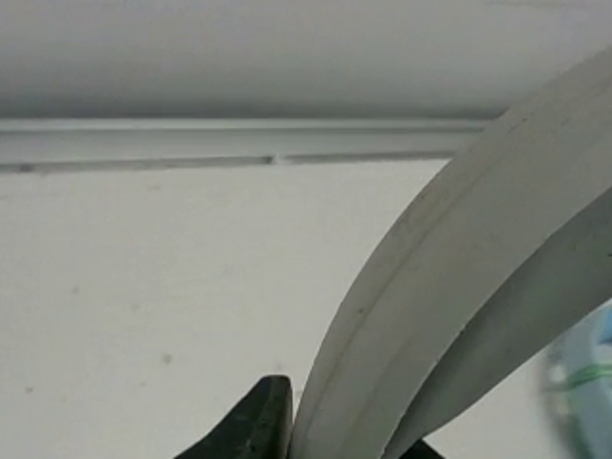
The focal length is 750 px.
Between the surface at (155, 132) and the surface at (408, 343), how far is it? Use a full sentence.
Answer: Going straight from the surface at (408, 343) to the surface at (155, 132) covers 23.5 inches.
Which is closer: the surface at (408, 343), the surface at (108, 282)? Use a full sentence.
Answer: Between the surface at (408, 343) and the surface at (108, 282), the one more in the foreground is the surface at (408, 343).
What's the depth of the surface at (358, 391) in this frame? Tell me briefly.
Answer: The depth of the surface at (358, 391) is 3.5 inches.
